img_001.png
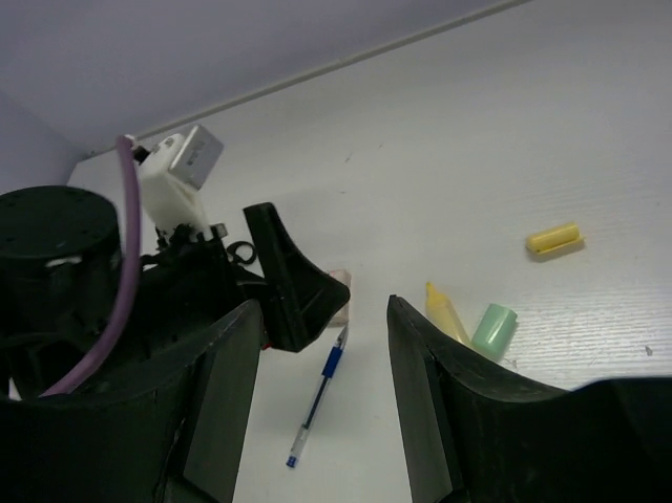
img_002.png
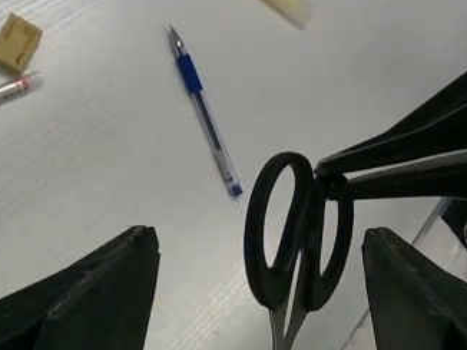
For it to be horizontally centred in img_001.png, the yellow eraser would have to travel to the left.
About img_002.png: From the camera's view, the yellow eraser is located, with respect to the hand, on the left.
